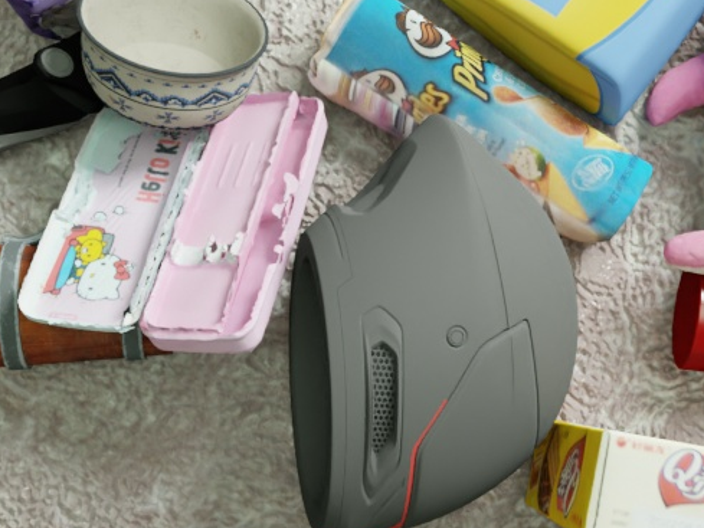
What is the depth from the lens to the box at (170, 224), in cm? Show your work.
Edges: (18, 265), (289, 265)
Physical size parallel to the image plane ≈ 17.0 cm
Apparent size = 289 − 18 = 271 px
Focal length ≈ 1320 px
Depth = focal length × physical size / apparent size = 1320 × 17.0 / 271 = 82.8 cm
